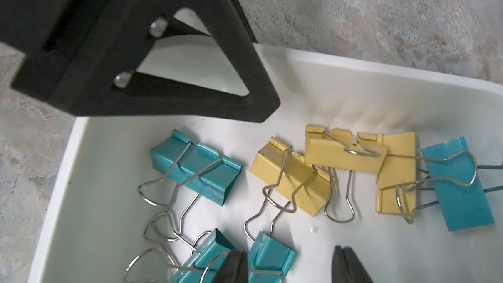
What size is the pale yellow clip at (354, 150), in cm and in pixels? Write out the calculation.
Physical size: about 5.2 cm
Opposite edges: (306, 143), (385, 155)
Size in the image = sqrt((385 - 306)^2 + (155 - 143)^2) = 80 px
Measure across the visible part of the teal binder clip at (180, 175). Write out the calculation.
Physical size: about 5.3 cm
Opposite edges: (152, 161), (225, 198)
Size in the image = sqrt((225 - 152)^2 + (198 - 161)^2) = 82 px
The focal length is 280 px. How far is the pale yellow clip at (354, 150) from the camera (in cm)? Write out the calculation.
Depth = focal length * physical size / size in the image = 280 * 5.2 / 80 = 18.2 cm
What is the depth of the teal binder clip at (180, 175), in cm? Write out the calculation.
Depth = focal length * physical size / size in the image = 280 * 5.3 / 82 = 18.1 cm
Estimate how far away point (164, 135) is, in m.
0.186
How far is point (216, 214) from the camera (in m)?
0.181
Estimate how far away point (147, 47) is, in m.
0.082
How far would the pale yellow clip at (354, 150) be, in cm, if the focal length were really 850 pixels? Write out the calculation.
Depth = focal length * physical size / size in the image = 850 * 5.2 / 80 = 55.2 cm
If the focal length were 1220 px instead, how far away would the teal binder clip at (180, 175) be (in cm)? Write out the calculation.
Depth = focal length * physical size / size in the image = 1220 * 5.3 / 82 = 78.9 cm
